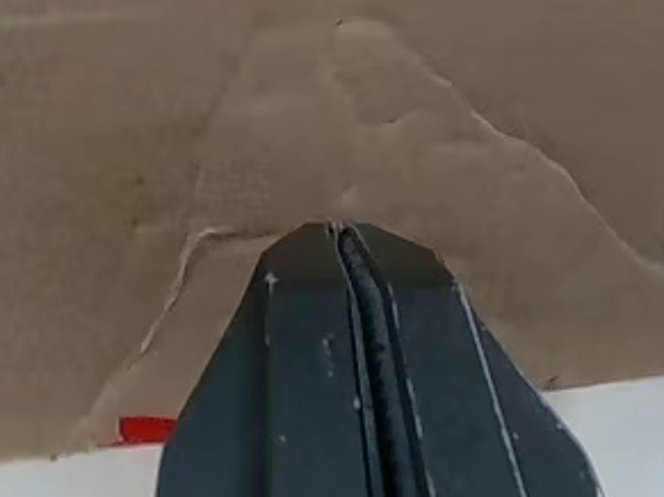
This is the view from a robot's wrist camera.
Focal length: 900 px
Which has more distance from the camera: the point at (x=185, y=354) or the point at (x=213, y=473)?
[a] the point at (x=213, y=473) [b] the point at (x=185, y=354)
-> [b]
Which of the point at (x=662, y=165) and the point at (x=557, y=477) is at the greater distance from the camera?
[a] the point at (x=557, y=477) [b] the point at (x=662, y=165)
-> [b]
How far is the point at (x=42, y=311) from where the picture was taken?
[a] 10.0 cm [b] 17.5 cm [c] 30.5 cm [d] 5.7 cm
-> [a]
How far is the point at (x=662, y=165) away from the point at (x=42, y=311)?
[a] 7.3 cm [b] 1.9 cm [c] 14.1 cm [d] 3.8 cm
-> [a]
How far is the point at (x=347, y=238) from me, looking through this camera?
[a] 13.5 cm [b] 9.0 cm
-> [b]
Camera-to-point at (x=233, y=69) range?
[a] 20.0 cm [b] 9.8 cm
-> [b]
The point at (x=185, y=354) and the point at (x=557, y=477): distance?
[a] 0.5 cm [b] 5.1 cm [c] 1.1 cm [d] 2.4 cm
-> [b]
